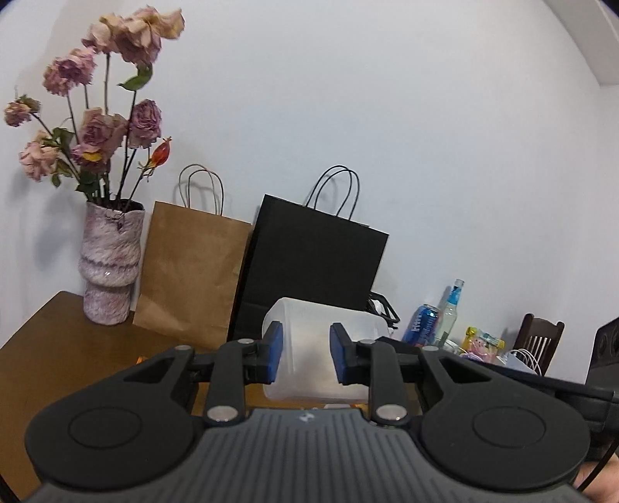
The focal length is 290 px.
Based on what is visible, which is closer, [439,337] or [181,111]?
[181,111]

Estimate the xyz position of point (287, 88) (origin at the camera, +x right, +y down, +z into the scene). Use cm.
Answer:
(-4.4, -35.9, 53.5)

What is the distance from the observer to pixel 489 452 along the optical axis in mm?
39

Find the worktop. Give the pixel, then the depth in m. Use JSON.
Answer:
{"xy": [70, 348], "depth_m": 0.357}

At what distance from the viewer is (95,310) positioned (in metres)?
0.454

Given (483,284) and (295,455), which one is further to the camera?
(483,284)

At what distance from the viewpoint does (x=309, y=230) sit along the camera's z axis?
53.0 centimetres

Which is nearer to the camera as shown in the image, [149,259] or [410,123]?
[149,259]

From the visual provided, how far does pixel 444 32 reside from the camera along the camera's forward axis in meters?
0.563

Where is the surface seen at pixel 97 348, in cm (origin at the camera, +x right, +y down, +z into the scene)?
(-37.8, 16.2, 39.9)

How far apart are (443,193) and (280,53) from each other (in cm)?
53.1

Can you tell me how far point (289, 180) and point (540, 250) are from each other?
1.013 m

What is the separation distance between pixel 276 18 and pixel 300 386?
0.692m

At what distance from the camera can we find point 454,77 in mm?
609

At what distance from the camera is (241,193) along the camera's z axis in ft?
1.890

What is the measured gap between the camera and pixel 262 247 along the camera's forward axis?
517mm

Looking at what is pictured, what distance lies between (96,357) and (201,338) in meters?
0.223

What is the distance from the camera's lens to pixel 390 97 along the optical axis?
23.26 inches
